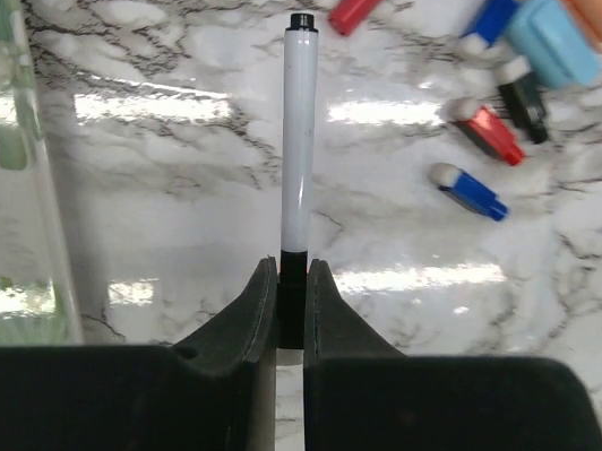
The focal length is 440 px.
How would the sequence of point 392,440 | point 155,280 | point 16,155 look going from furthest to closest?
point 155,280 → point 16,155 → point 392,440

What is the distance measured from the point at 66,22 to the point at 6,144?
5.2cm

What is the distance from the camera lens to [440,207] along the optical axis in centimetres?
20.9

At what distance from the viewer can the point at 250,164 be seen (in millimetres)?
191

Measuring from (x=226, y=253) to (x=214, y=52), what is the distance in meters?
0.085

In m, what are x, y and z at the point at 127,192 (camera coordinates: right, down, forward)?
(-0.072, -0.014, 0.185)

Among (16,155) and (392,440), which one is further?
(16,155)

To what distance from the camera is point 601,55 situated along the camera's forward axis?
8.24 inches

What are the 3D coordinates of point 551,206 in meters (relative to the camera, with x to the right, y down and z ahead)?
(0.127, -0.010, 0.219)

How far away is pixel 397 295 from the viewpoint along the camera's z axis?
213mm

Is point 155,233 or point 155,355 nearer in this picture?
point 155,355

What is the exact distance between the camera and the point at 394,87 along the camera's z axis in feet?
0.640

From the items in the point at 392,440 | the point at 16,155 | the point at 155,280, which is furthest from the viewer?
the point at 155,280

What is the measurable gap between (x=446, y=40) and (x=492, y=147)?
53mm

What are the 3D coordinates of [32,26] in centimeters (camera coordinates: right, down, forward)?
(-10.2, -7.6, 16.8)

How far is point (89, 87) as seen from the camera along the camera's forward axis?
0.175 m

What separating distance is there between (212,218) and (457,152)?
0.117 meters

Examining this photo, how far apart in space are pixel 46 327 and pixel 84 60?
0.108 m

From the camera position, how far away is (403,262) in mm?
211

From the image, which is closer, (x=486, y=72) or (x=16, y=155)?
(x=16, y=155)

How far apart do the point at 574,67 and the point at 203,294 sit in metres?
0.193

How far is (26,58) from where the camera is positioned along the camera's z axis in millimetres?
151

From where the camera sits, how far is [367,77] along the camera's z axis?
192 mm
